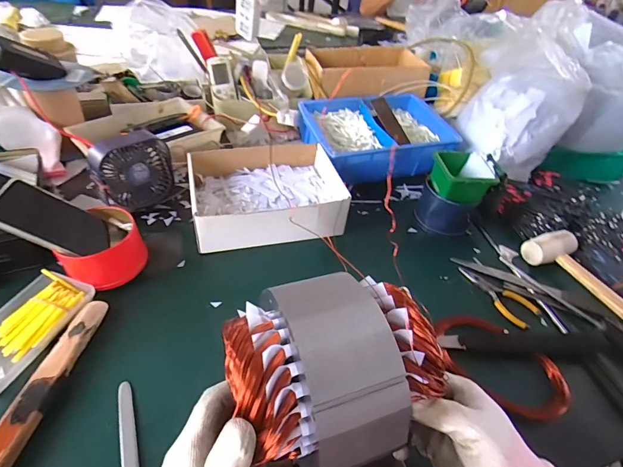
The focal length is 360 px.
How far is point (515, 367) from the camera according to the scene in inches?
18.55

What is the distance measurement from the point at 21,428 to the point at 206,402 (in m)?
0.23

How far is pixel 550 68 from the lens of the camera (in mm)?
654

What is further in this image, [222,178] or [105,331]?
[222,178]

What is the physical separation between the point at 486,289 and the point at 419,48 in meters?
0.79

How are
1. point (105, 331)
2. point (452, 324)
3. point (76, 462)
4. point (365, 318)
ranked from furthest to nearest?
point (452, 324) → point (105, 331) → point (76, 462) → point (365, 318)

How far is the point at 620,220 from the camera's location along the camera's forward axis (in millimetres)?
679

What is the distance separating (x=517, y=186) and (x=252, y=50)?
1.00m

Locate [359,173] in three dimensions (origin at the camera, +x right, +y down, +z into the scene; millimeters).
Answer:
(94, -116, 701)

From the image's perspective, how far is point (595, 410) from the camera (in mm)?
467

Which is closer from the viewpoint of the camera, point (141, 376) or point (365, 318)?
point (365, 318)

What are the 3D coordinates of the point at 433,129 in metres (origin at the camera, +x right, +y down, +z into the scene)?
(0.269, -0.230, 0.804)

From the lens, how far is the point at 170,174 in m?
0.62

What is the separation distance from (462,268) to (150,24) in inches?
36.77

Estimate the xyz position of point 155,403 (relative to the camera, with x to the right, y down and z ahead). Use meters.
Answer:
(-0.170, 0.186, 0.391)

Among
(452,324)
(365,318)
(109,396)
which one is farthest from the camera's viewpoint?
(452,324)

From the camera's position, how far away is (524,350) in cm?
48.9

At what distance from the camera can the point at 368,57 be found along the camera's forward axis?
0.96m

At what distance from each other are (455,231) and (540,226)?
16.0 centimetres

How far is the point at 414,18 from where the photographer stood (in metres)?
1.40

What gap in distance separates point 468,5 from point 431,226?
161.3 centimetres

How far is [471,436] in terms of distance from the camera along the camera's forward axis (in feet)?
0.90

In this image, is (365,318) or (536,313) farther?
(536,313)
